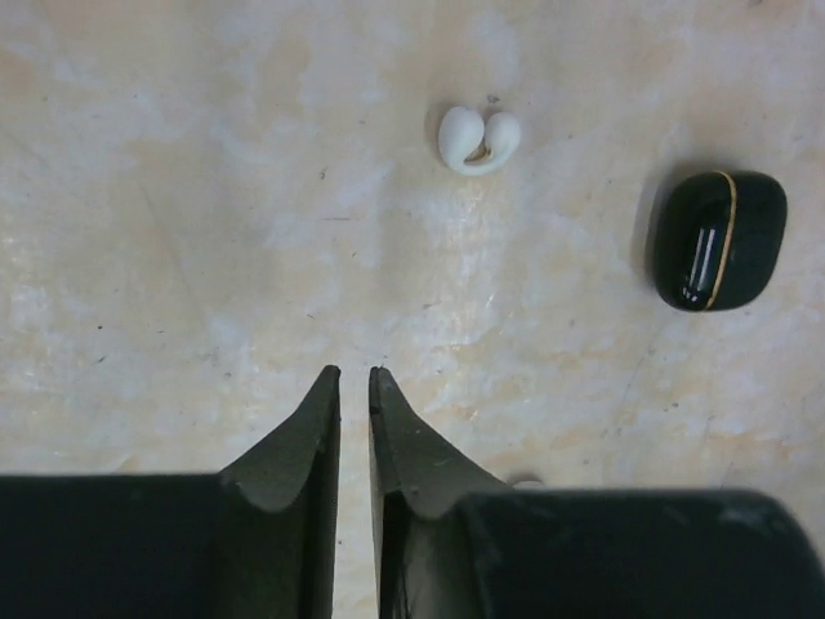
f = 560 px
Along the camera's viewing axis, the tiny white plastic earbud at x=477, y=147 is 19.3 cm out.
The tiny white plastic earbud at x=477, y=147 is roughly 1.9 cm across.
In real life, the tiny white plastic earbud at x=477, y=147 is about 2.7 cm long.
